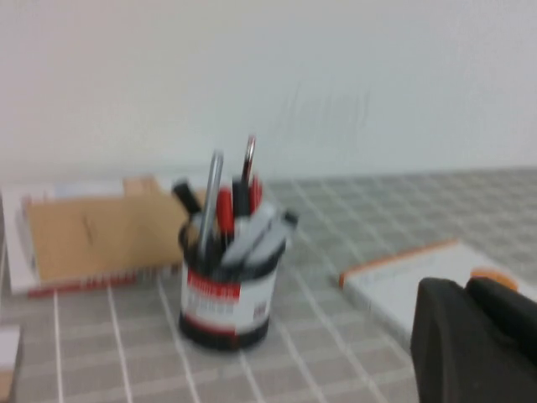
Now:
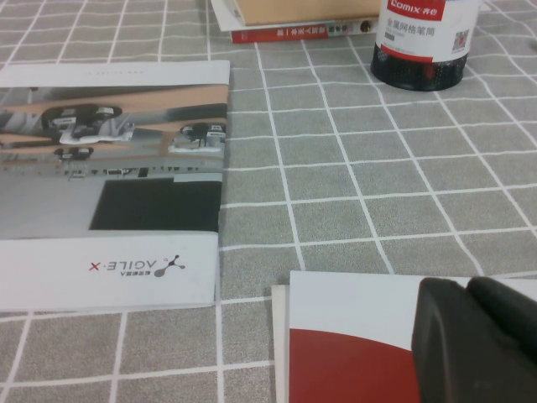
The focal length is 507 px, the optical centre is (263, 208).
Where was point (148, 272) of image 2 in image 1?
out of view
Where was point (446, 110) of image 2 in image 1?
[252, 381]
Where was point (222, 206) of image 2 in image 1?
out of view
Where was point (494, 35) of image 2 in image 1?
[297, 270]
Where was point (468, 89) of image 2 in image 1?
[273, 345]
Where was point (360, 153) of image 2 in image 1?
out of view
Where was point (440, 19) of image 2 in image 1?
[237, 299]
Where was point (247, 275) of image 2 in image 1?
out of view
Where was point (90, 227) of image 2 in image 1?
out of view
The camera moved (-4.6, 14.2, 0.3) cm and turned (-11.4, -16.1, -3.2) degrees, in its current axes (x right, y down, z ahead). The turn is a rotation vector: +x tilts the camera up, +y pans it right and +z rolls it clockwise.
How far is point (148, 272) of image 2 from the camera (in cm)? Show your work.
Match in image 1: out of view, so can't triangulate
Estimated depth ≈ 28.7 cm
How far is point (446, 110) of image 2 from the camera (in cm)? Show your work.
Match in image 1: (252, 381)
Lens distortion: small
Without the rotation = (252, 381) rotated by (11.4, 16.1, 3.2) degrees = (388, 280)
Shift in y = 280 − 110 = 170 px
Pixels from centre = 280 − 208 = 72 px
Depth = (focal length × move down − pixels from centre × move ahead) ÷ shift = (507 × 14.2 − 72 × 0.3) ÷ 170 = (7199.4 − 21.6) ÷ 170 = 7177.8 ÷ 170 = 42.2 cm
